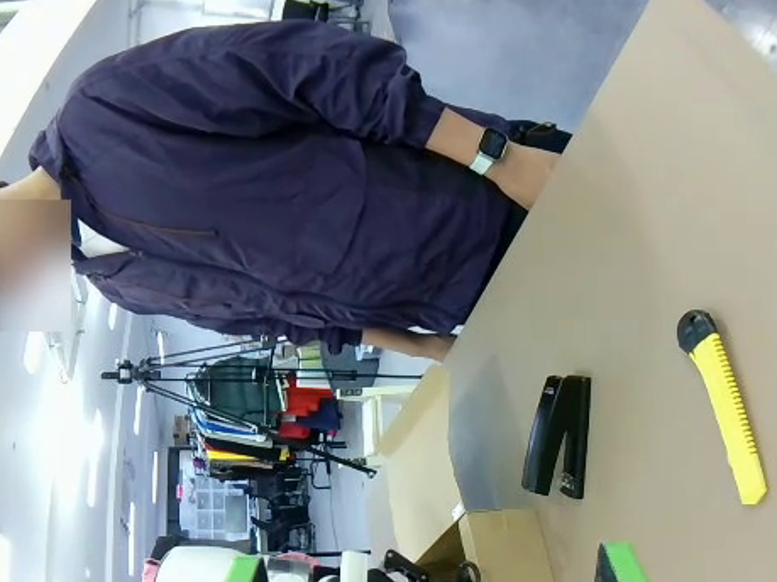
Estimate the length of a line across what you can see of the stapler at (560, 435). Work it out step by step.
Physical span ≈ 5.7 cm
Edges: (530, 433), (588, 437)
Span in the image = √((588 − 530)² + (437 − 433)²) = 58 px
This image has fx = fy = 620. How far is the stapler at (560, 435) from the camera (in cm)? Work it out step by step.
Depth = focal length × physical span / span in the image = 620 × 5.7 / 58 = 60.9 cm
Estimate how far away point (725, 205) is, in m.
0.397
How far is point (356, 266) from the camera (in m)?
0.770
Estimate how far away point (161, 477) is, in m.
5.417
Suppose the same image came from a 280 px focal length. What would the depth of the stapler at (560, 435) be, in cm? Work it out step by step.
Depth = focal length × physical span / span in the image = 280 × 5.7 / 58 = 27.5 cm
